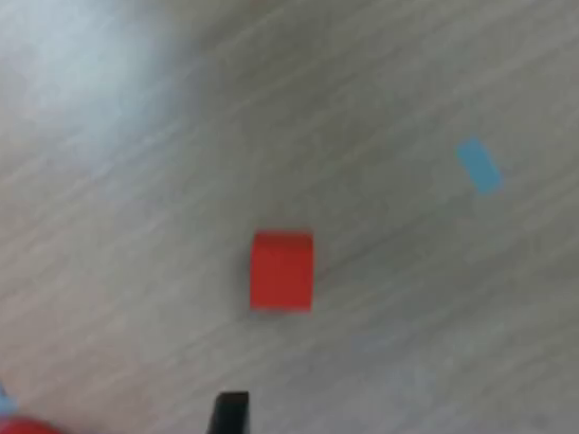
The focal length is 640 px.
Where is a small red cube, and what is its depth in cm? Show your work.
Position in the image: (283, 257)
Edges: (281, 232), (281, 309)
Size in pixels = 309 − 232 = 77 px
Physical size ≈ 3.4 cm
Depth = focal length × physical size / size in pixels = 640 × 3.4 / 77 = 28.3 cm
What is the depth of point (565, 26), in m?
0.267
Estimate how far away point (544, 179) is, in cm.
27.8
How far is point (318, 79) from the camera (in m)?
0.273
